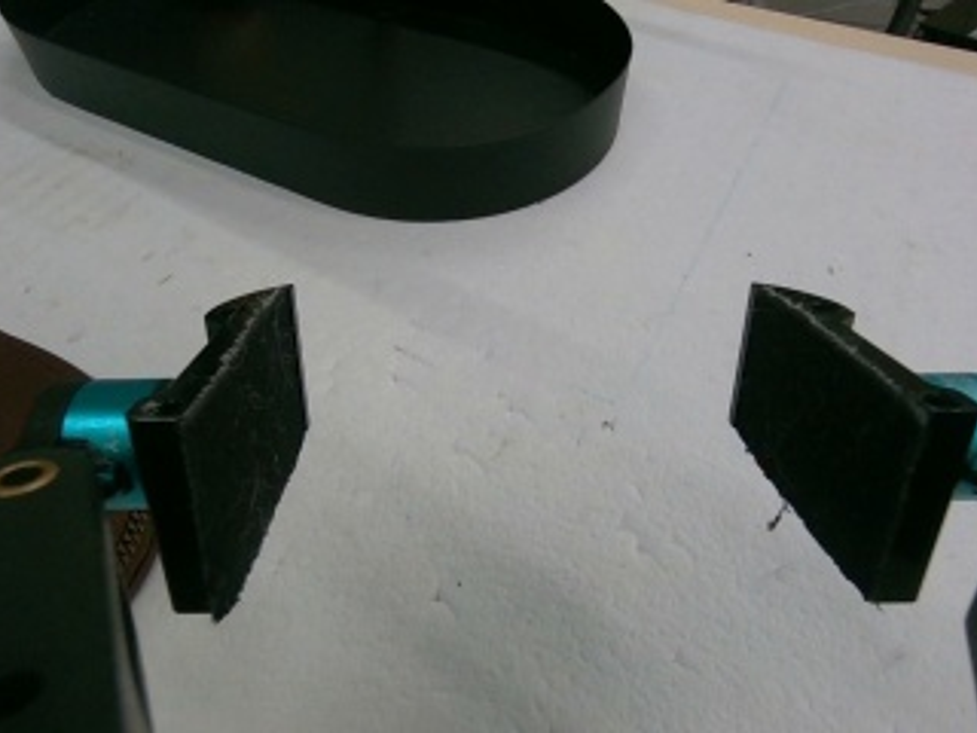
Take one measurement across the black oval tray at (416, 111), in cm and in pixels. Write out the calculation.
True span ≈ 21.5 cm
Edge pixels: (93, 109), (618, 109)
Span in pixels = 618 - 93 = 525 px
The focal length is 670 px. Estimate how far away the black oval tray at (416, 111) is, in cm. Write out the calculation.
Distance from the camera = focal length · true span / span in pixels = 670 · 21.5 / 525 = 27.4 cm
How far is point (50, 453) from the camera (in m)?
0.071
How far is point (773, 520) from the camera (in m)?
0.158
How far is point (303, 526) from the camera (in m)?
0.159
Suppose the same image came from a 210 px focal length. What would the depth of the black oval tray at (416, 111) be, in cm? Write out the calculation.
Distance from the camera = focal length · true span / span in pixels = 210 · 21.5 / 525 = 8.6 cm
